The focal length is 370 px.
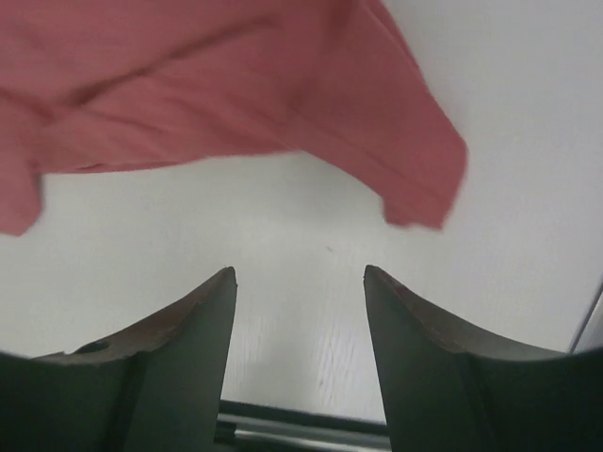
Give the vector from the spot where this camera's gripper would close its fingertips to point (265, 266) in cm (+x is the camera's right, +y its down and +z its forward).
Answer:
(-3.0, 1.2, 15.9)

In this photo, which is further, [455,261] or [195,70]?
[455,261]

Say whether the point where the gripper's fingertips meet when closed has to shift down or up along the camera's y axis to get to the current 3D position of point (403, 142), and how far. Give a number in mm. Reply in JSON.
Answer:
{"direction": "up", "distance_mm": 77}

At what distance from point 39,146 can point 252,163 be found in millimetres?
162

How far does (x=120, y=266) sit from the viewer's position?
1.044 feet

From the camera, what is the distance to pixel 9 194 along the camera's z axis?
29.9 centimetres

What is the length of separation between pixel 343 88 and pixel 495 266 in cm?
18.5

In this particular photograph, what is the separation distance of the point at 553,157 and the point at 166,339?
0.949 ft

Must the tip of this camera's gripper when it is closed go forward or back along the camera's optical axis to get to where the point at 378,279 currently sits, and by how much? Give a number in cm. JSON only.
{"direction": "back", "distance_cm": 2.4}

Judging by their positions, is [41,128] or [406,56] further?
[41,128]

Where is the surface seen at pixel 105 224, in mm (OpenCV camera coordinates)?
(-164, -5, 304)

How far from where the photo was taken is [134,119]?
26.6 cm

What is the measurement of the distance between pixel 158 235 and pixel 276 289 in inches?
4.26

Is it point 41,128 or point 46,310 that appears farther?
point 46,310

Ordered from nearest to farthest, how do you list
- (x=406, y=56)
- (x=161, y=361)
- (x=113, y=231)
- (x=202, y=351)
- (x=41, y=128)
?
(x=161, y=361) < (x=202, y=351) < (x=406, y=56) < (x=41, y=128) < (x=113, y=231)

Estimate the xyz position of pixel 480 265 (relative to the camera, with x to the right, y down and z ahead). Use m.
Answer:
(0.144, 0.027, 0.294)

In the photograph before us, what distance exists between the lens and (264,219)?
294mm

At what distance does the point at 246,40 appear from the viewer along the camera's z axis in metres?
0.23

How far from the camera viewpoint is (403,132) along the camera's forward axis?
0.806 feet

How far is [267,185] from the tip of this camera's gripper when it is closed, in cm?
14.6

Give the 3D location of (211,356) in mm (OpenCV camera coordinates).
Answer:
(-26, 36, 106)

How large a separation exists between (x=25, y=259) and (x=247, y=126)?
0.781 ft

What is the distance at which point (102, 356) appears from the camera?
0.06 metres

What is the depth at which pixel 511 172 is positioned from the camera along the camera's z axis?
10.54 inches

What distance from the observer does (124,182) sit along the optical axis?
290 mm

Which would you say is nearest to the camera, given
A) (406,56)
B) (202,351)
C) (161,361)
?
(161,361)

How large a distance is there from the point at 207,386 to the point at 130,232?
23.9cm
